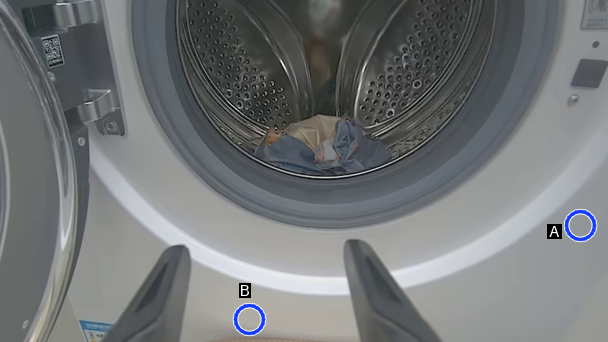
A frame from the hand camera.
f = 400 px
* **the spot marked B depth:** 43 cm
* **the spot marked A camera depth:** 37 cm
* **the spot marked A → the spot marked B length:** 33 cm
